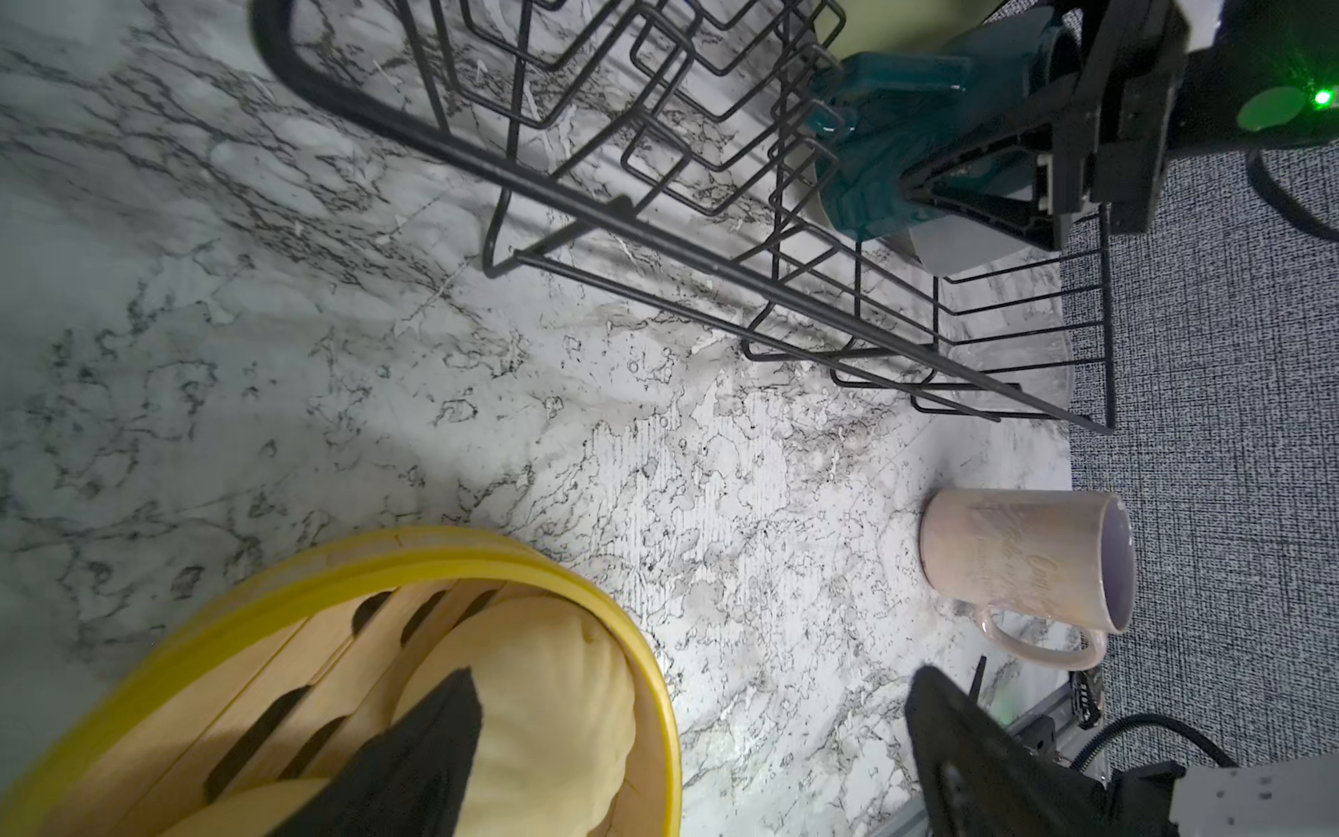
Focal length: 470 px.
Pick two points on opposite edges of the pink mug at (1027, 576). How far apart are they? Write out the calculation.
Real size ≈ 13.7 cm
Opposite edges: (1026, 660), (1029, 491)
Size in the image = √((1029 − 1026)² + (660 − 491)²) = 169 px
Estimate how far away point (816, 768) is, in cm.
29.6
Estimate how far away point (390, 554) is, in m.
0.121
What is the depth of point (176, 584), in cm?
13.9
